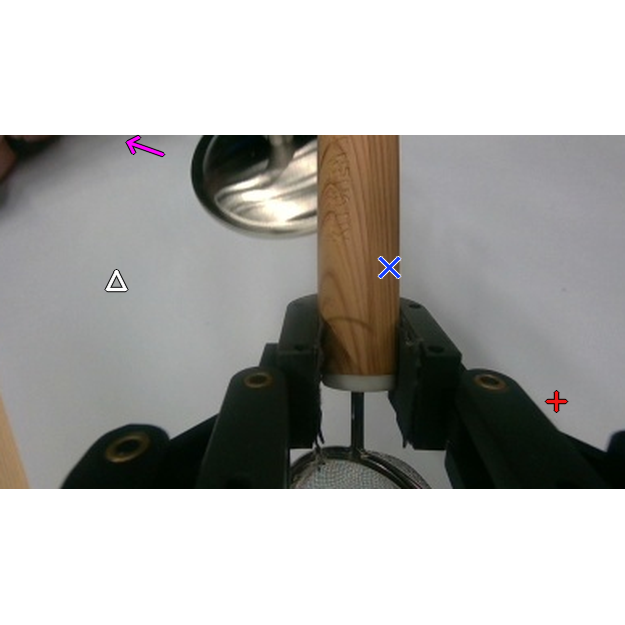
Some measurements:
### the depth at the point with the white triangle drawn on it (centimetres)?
24.5

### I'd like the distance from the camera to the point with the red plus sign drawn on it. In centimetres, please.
18.8

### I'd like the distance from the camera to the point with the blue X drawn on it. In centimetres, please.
9.1

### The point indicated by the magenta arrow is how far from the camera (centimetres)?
29.5

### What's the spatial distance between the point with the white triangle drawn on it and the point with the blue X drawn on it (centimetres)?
22.0

